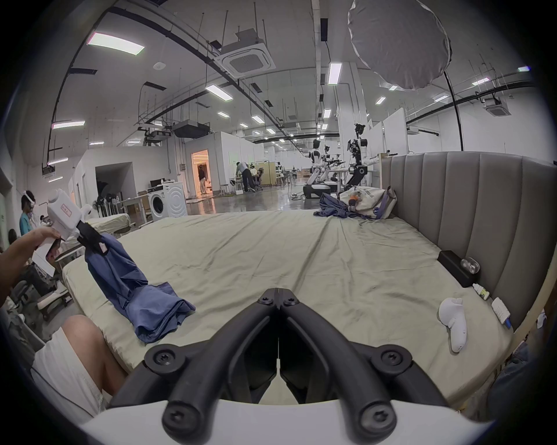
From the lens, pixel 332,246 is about 2 feet away.
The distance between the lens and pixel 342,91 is 15 feet.
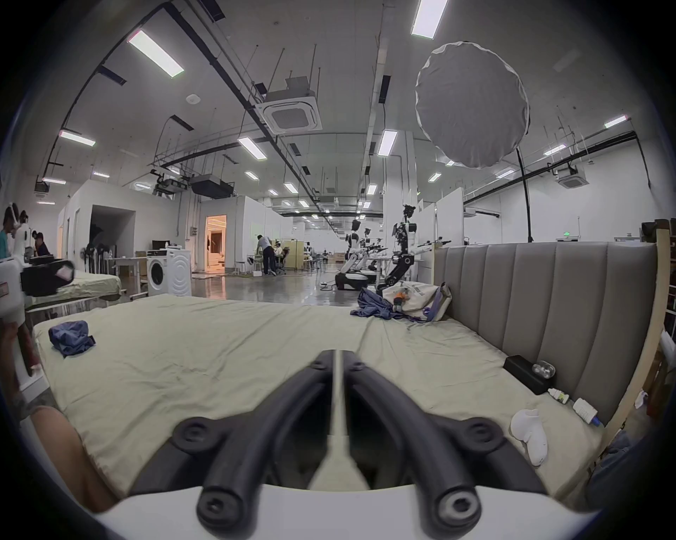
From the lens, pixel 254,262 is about 22 feet away.
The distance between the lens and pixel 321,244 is 26 feet.
